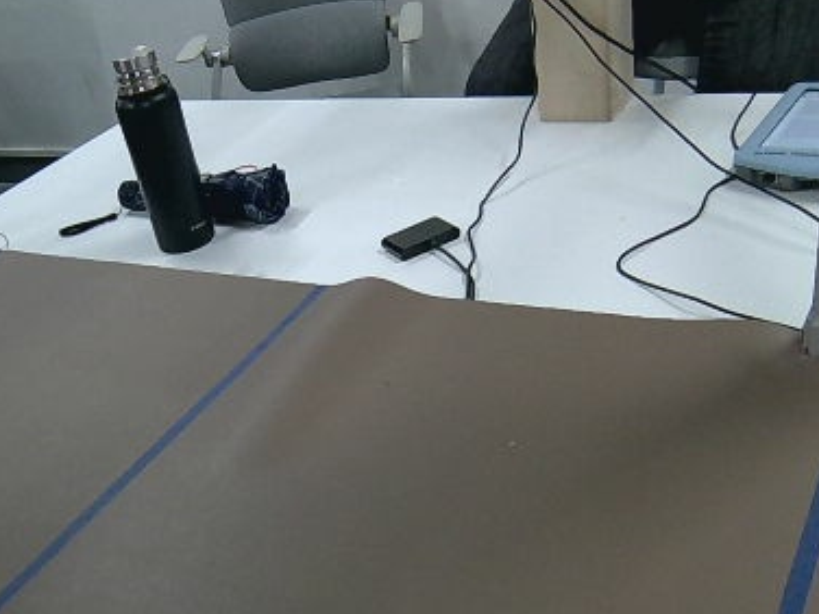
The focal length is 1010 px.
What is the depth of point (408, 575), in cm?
53.4
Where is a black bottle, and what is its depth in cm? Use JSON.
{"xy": [151, 107], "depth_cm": 109.4}
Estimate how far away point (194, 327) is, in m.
0.810
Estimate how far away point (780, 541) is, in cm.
49.9
